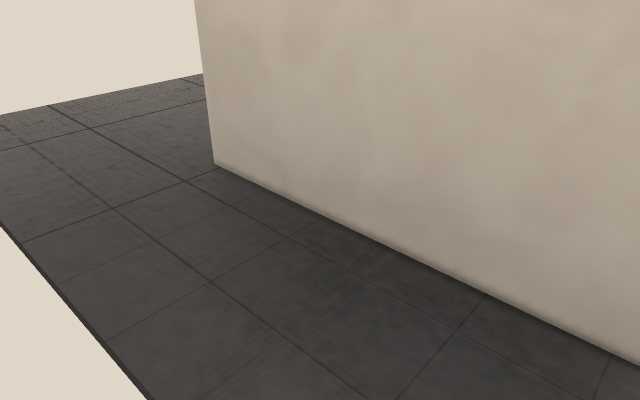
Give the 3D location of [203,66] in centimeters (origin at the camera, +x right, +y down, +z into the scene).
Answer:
(-45.6, -52.2, 172.0)

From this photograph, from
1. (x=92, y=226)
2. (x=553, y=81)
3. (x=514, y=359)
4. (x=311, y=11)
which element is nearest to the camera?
(x=553, y=81)

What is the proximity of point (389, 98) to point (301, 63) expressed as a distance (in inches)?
13.17

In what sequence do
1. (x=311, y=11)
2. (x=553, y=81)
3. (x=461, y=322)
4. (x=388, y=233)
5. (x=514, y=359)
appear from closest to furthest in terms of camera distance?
(x=553, y=81) < (x=514, y=359) < (x=461, y=322) < (x=311, y=11) < (x=388, y=233)

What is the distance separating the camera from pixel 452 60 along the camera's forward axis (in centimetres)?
102.7

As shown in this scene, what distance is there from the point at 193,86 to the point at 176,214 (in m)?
1.751

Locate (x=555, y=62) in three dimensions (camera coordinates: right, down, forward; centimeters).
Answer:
(47.3, -27.6, 88.3)

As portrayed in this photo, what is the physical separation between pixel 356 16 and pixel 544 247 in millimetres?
749

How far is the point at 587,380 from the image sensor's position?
95.7 centimetres

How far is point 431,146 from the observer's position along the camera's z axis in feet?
3.773

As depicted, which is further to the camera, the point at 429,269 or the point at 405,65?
the point at 429,269

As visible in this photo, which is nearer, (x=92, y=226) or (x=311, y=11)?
(x=311, y=11)

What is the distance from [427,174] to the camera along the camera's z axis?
3.905ft

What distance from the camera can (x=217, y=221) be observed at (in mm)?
1519

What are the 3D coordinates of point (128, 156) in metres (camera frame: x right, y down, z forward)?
(-0.872, -0.198, 2.001)

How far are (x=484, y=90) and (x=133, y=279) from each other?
3.449 ft

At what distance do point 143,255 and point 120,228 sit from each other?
19.9 centimetres

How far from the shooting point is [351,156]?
135.7 cm

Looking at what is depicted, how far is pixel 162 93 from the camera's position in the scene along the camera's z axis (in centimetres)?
289.6

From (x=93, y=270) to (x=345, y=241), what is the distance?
75.9 cm

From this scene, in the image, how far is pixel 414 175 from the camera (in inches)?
48.06

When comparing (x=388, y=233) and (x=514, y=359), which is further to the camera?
(x=388, y=233)

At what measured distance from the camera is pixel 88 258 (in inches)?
52.49
